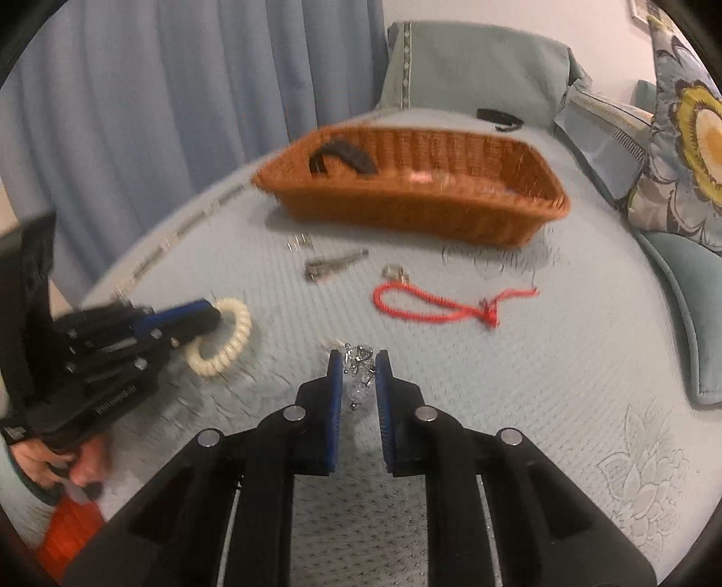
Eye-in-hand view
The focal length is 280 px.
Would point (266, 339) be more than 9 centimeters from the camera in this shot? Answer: yes
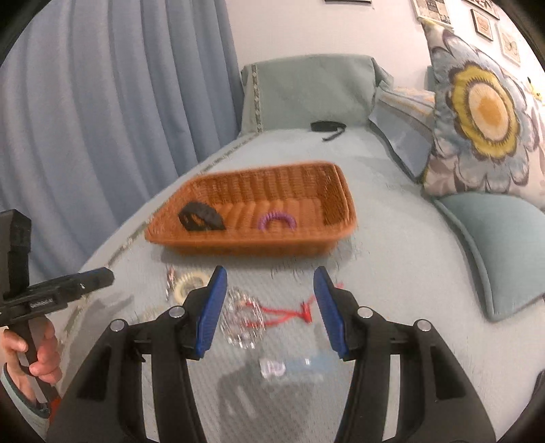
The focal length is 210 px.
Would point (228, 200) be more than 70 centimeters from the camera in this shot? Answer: no
